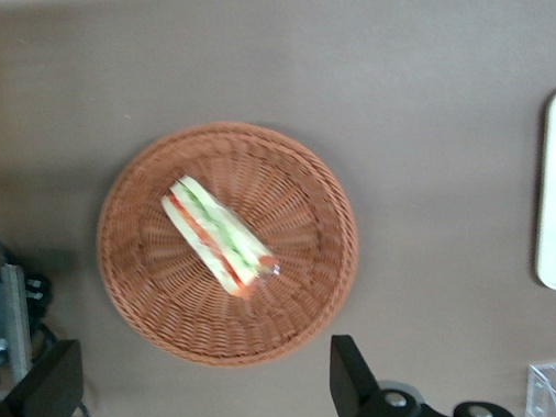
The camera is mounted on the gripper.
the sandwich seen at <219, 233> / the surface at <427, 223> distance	27.4 cm
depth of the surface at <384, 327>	58.1 cm
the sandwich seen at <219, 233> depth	43.6 cm
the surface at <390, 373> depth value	59.9 cm
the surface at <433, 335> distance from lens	58.8 cm
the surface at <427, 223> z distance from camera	54.7 cm
